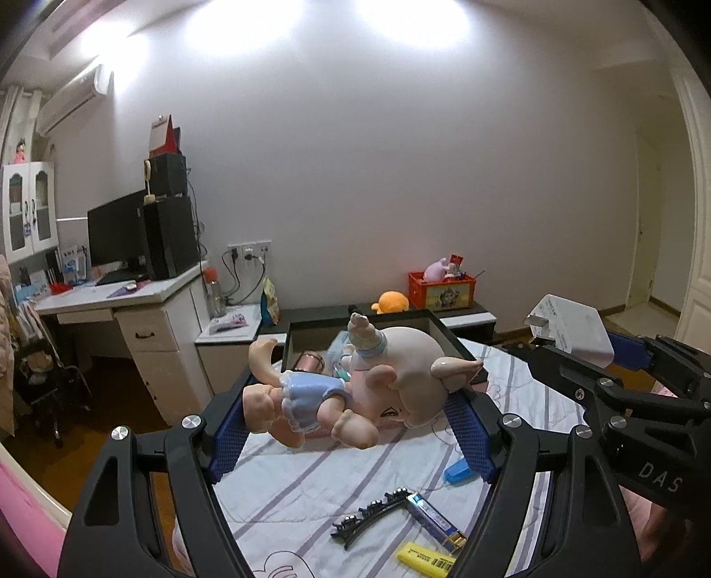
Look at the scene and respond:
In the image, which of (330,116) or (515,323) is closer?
(330,116)

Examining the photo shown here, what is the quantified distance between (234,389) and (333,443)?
0.263m

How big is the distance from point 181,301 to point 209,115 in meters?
0.993

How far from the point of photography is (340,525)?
188 mm

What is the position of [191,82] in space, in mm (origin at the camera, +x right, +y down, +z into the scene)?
(-890, -1194, 1011)

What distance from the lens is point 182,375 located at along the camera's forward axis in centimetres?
99.5

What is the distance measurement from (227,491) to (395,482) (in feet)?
0.614

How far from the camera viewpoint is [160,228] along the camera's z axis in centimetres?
97.4

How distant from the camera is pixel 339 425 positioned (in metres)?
0.076

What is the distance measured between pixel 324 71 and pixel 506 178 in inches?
48.50

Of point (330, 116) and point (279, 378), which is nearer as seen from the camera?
point (279, 378)

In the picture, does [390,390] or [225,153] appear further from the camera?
[225,153]

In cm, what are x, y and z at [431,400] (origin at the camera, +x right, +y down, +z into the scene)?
(2.8, 3.7, 8.6)

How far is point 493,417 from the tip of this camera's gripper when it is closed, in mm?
74

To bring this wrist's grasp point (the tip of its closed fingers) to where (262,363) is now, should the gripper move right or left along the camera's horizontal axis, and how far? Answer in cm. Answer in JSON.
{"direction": "left", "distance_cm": 3.2}

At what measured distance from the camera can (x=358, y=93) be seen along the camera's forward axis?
116.1 cm

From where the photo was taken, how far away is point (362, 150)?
1.273m

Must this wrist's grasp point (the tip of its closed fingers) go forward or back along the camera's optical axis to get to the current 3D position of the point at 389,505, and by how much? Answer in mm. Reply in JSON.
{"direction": "forward", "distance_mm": 79}

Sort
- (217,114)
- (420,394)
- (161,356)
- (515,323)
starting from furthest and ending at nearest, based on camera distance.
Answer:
(515,323) → (217,114) → (161,356) → (420,394)

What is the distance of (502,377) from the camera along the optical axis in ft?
1.259

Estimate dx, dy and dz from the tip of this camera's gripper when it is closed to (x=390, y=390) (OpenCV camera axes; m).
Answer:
(0.014, -0.003, -0.045)

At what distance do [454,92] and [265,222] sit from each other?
132.3cm

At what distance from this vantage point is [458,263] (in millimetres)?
1470

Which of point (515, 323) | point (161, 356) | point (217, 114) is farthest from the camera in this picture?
point (515, 323)

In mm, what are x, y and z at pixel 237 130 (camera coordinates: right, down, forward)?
(-576, -845, 1161)

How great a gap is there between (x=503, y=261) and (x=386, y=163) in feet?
3.153

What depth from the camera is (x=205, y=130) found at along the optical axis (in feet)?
3.718
